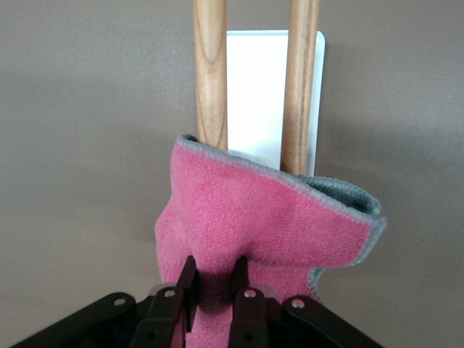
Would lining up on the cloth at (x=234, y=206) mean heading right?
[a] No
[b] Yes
b
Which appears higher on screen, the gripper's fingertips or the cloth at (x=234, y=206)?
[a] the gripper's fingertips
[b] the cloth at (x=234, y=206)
b
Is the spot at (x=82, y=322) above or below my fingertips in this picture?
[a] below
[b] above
a
